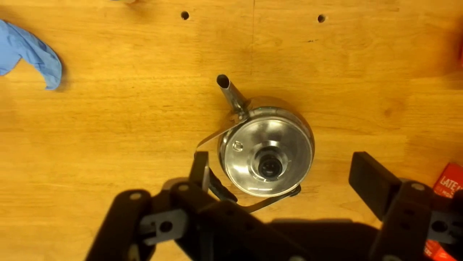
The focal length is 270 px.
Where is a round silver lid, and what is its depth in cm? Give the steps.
Position in the image: (267, 155)
Edge pixels: (226, 144), (309, 167)
Size in pixels = √((309 - 226)² + (167 - 144)²) = 86 px
Physical size ≈ 9.2 cm
Depth = focal length · physical size / size in pixels = 270 · 9.2 / 86 = 28.9 cm
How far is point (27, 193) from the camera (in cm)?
38.8
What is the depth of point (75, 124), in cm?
35.2
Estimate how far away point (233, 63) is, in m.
0.325
